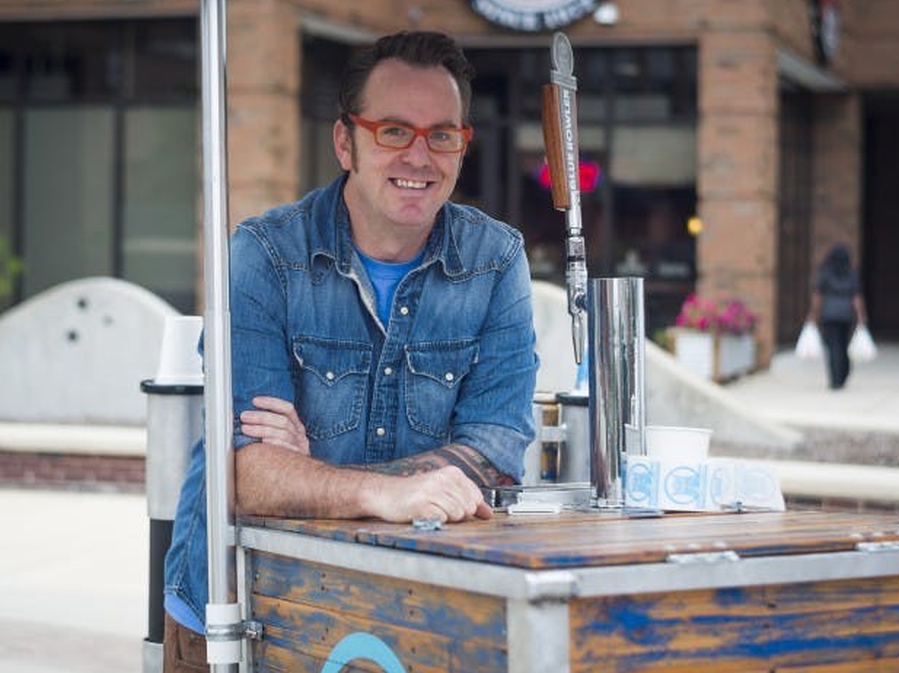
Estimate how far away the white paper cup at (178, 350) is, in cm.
459.4
